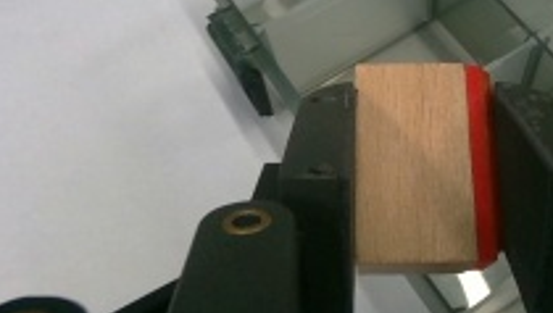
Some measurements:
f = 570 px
The depth of pixel (1,61) minus the depth of pixel (96,188) comes out to 3 centimetres.
Taking pixel (527,151) as the reference, pixel (35,285) is farther away by 12 centimetres.
Between pixel (156,11) and pixel (504,148), the one lying at greater depth is pixel (156,11).
The straight-line distance between pixel (504,148) and pixel (527,151) is 1 centimetre.
Between pixel (156,11) and pixel (167,69), the distance is 3 centimetres.
From the lens, pixel (167,69) is about 22 centimetres away.
